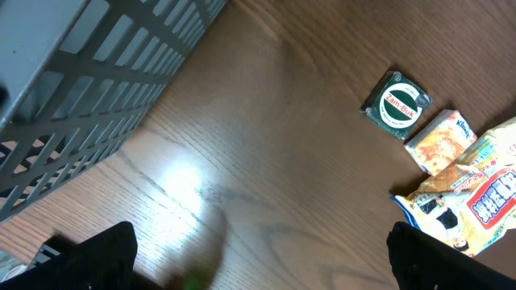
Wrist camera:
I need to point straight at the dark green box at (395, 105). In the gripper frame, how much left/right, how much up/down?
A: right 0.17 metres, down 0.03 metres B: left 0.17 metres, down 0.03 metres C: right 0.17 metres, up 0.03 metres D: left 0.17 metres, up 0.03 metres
A
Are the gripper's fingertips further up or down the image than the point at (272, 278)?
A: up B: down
A
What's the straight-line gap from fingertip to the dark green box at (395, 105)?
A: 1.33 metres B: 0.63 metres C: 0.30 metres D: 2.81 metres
C
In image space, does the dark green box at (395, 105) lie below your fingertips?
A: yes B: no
B
